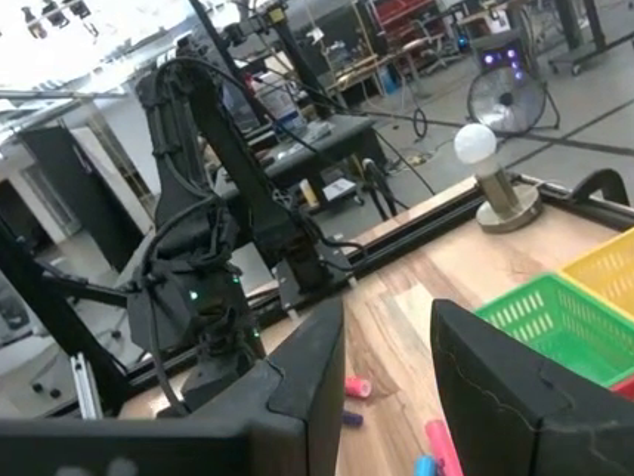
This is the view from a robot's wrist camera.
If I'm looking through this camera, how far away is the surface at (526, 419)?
0.06m
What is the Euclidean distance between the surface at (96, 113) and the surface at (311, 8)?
2.12m
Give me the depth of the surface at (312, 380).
0.07m
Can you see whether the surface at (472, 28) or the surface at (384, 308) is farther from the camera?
The surface at (472, 28)
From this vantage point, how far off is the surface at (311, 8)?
4.34m
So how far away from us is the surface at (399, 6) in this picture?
4.43m
